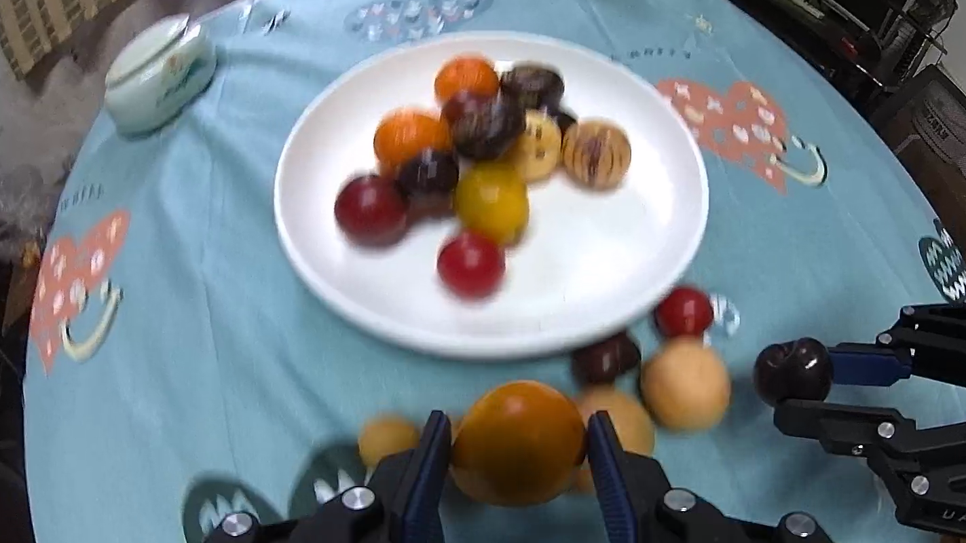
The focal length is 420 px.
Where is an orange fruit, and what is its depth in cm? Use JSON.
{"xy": [518, 445], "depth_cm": 10.9}
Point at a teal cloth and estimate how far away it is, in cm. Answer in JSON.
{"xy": [220, 368], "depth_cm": 18.1}
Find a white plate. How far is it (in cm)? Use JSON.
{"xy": [594, 261], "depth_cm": 22.1}
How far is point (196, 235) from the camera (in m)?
0.214
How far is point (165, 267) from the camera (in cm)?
20.2
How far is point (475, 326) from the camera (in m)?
0.194
